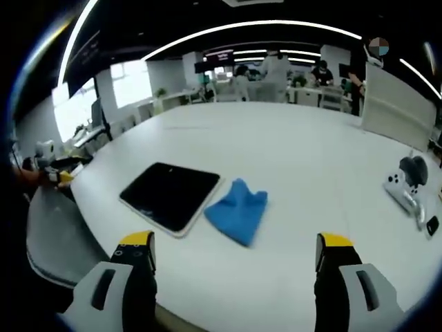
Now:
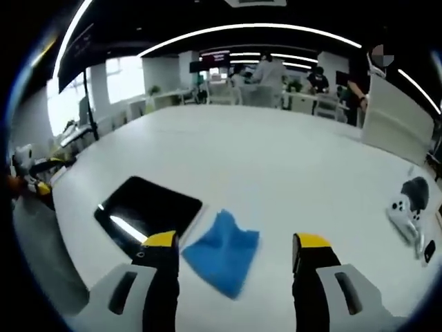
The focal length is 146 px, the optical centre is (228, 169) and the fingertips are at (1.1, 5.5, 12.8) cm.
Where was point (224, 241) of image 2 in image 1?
[238, 201]
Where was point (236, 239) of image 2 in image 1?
[248, 200]
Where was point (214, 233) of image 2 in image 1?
[230, 196]
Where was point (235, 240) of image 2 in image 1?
[248, 200]
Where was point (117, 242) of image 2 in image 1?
[145, 213]
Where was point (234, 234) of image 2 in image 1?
[246, 196]
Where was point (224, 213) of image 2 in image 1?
[239, 181]
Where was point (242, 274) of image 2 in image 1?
[253, 227]
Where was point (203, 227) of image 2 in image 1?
[221, 194]
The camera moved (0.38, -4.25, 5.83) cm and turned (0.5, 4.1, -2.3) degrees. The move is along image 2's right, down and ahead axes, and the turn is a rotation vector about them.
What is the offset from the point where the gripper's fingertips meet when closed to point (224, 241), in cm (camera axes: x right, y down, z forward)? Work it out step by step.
In image 1: (238, 201)
Lens distortion: too large to triangulate
Depth ~ 18.2 cm
Right of the camera ~ -0.5 cm
Down from the camera ~ 9.7 cm
From the fingertips = (right, down, depth) - fingertips = (-0.5, 9.7, 18.2) - (1.1, 5.5, 12.8) = (-1.6, 4.2, 5.4) cm
Would the fingertips close on that exact spot? no
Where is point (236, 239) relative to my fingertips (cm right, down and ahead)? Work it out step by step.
In image 1: (248, 200)
Lens distortion: too large to triangulate
Depth ~ 18.6 cm
Right of the camera ~ 1.1 cm
Down from the camera ~ 9.7 cm
From the fingertips = (right, down, depth) - fingertips = (1.1, 9.7, 18.6) - (1.1, 5.5, 12.8) = (0.0, 4.2, 5.8) cm
Would the fingertips close on that exact spot? no
